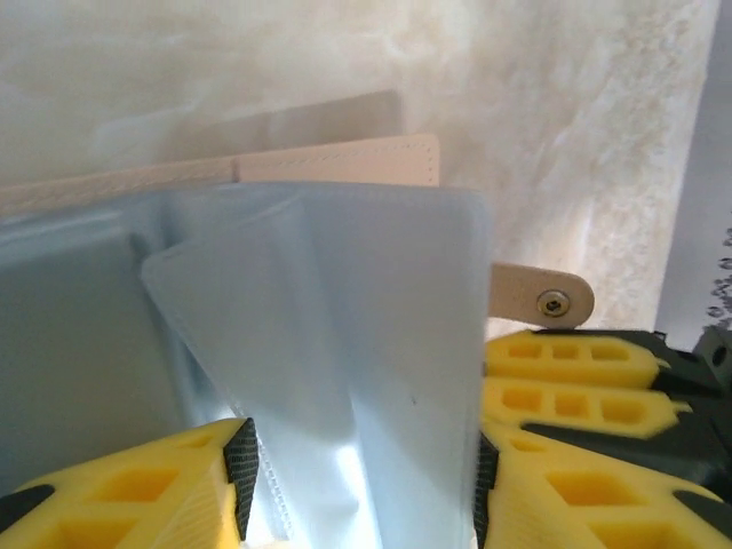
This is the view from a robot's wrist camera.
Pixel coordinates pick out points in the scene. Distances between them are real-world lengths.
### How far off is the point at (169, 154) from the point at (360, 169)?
5.3 centimeters

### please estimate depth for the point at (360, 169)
12.6 centimeters

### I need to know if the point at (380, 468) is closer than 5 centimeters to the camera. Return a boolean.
false

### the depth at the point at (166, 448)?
7.5 centimeters

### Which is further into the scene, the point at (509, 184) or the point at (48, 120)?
the point at (509, 184)

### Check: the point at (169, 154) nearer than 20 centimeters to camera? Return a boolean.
true

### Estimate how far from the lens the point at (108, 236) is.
8.4 centimeters

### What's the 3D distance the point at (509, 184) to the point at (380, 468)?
13.3 centimeters

